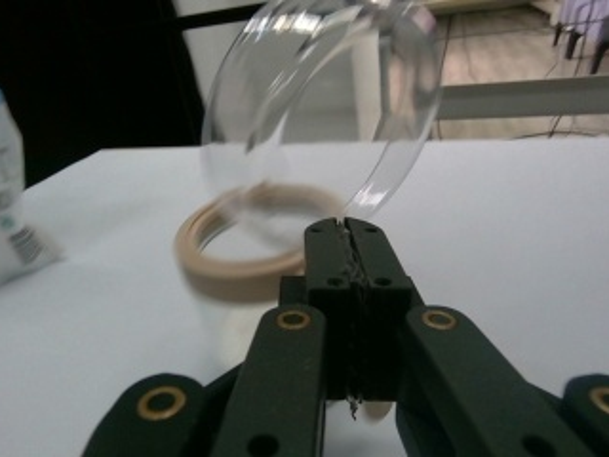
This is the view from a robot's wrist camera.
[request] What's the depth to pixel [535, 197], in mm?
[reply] 353 millimetres
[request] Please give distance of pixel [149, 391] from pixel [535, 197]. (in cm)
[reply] 37.2 centimetres
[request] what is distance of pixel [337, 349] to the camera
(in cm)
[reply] 8.4 centimetres
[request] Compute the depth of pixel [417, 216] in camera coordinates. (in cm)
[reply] 35.3 centimetres
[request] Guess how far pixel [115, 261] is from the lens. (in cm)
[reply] 36.0 centimetres
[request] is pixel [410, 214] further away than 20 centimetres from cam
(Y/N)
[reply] Y
